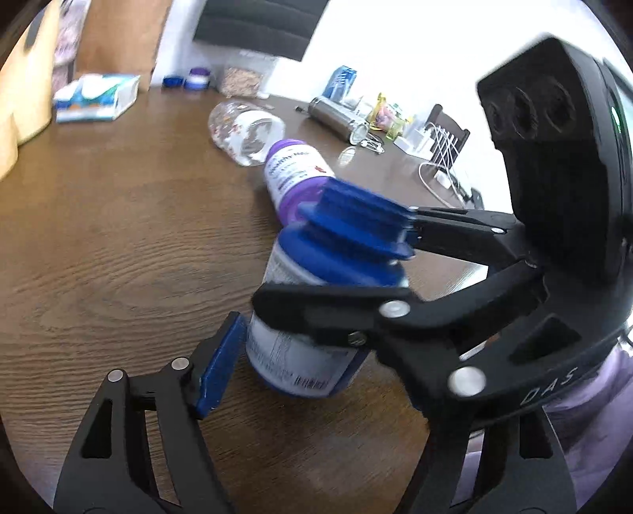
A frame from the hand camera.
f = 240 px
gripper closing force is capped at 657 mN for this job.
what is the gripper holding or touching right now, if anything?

one of its blue-padded fingers looks to be up against a white bottle with a blue label, but it's hard to tell if it's gripped.

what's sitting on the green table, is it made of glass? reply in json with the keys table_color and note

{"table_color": "brown", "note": "the table isn't green or glass, it's brown with a wood grain look"}

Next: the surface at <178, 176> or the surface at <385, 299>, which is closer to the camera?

The surface at <385, 299>

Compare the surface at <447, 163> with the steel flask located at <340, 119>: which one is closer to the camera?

The steel flask located at <340, 119>

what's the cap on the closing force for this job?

the closing force is capped at 657 mN.

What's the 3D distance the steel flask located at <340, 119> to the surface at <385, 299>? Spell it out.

Fifty-two centimetres

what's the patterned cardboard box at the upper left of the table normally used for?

probably holding tissues

